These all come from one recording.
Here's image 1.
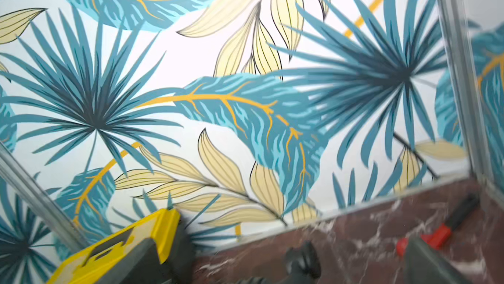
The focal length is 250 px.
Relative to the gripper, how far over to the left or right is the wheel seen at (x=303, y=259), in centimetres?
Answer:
3.2 right
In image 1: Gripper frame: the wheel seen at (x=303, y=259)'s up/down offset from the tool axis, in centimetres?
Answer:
25.8 down
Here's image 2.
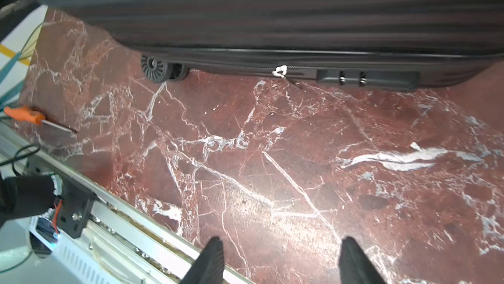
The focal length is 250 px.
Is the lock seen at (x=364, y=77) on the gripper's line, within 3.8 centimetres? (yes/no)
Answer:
no
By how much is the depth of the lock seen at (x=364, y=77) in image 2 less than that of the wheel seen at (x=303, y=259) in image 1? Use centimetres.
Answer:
16.5
